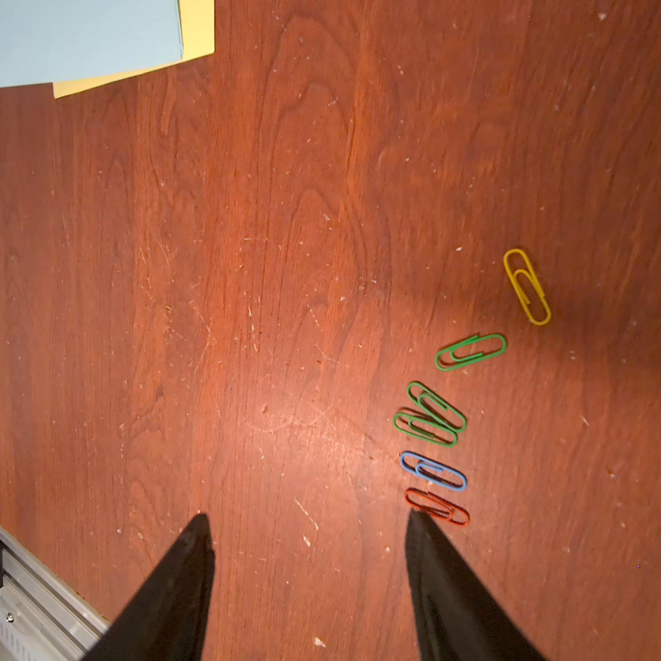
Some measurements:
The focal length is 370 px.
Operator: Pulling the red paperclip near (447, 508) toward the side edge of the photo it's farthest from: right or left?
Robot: left
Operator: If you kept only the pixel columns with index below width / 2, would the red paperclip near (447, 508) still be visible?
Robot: no
